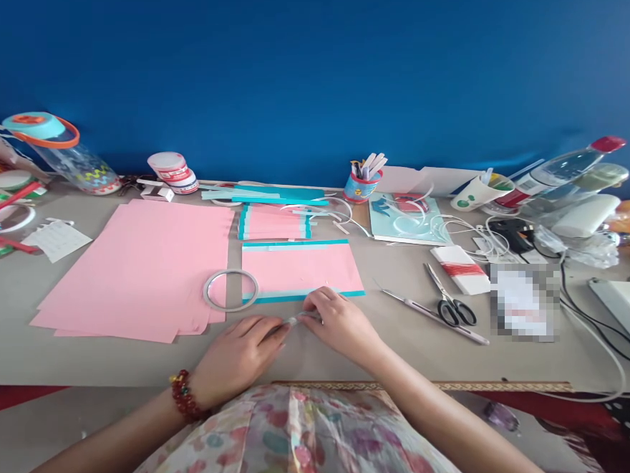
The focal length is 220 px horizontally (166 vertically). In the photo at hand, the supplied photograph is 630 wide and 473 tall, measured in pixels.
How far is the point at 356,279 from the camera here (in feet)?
1.375

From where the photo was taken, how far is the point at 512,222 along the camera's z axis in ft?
1.815

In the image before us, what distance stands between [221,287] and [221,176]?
33.0cm

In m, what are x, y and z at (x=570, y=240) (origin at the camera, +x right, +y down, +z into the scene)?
(0.544, 0.010, 0.546)

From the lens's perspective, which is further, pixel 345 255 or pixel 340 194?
pixel 340 194

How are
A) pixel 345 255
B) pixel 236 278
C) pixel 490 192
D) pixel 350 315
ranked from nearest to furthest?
pixel 350 315
pixel 236 278
pixel 345 255
pixel 490 192

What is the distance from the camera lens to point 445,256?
47.0cm

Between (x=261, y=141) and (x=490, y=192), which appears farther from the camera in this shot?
(x=490, y=192)

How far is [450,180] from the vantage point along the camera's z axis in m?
0.558

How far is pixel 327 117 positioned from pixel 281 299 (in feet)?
1.495

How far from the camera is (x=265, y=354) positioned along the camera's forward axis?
0.920 feet

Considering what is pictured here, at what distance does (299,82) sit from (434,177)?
38.6 centimetres

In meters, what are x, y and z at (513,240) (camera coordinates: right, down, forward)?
(0.407, 0.010, 0.513)

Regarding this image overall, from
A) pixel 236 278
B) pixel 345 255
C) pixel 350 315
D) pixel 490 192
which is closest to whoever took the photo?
pixel 350 315

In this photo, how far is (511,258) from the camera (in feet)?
1.676

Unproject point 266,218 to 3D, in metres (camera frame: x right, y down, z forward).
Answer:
(-0.103, -0.051, 0.461)

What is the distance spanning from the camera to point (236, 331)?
29.5 centimetres

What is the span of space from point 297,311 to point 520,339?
0.447 meters

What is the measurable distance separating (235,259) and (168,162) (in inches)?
10.65

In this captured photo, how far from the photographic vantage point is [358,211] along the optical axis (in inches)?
20.29

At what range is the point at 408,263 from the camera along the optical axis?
1.515 feet

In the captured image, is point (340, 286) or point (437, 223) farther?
point (437, 223)

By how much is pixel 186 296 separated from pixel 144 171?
376 millimetres
